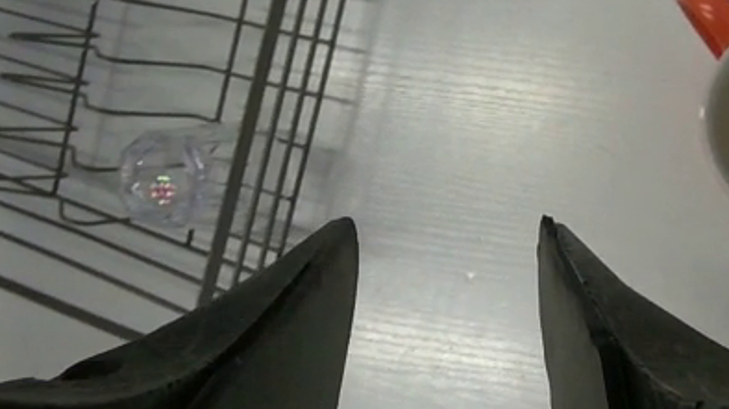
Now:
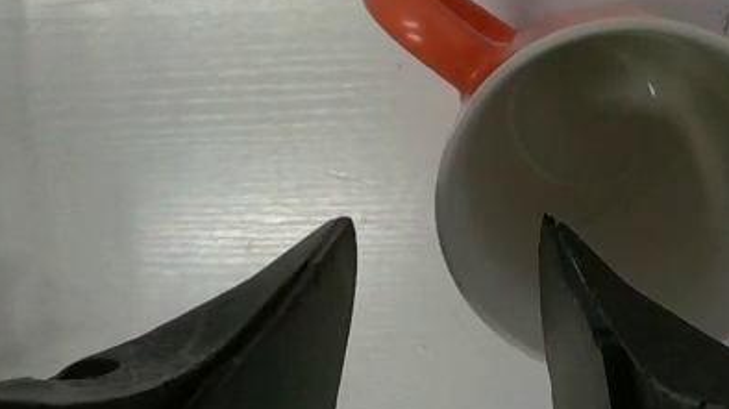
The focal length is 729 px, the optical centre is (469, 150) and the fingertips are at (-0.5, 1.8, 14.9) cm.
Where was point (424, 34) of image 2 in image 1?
[714, 14]
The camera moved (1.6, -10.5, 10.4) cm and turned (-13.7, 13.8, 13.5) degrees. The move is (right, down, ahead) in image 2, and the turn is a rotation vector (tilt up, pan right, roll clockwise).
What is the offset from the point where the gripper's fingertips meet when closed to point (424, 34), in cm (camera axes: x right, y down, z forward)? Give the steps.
Match in image 1: (714, 14)
Lens distortion: small
With the camera's turn undone = (714, 14) rotated by (13.7, -13.8, -13.5) degrees = (483, -203)
Disparity in y = -203 − 34 = -237 px
Pixels from centre = -203 − 150 = -353 px
Depth = (focal length × move down − pixels from centre × move ahead) / disparity = (729 × (-10.5) − (-353) × 10.4) / (-237) = (-7654.5 − (-3671.2)) / (-237) = -3983.3 / (-237) = 16.8 cm
Right of the camera = (x − centre x) × depth / focal length = (424 − 469) × 16.8 / 729 = -1.0 cm
Down from the camera = (y − centre y) × depth / focal length = (34 − 150) × 16.8 / 729 = -2.7 cm
Offset = (right, down, depth) − fingertips = (-1.0, -2.7, 16.8) − (-0.5, 1.8, 14.9) = (-0.5, -4.5, 1.9) cm
Between the fingers? no
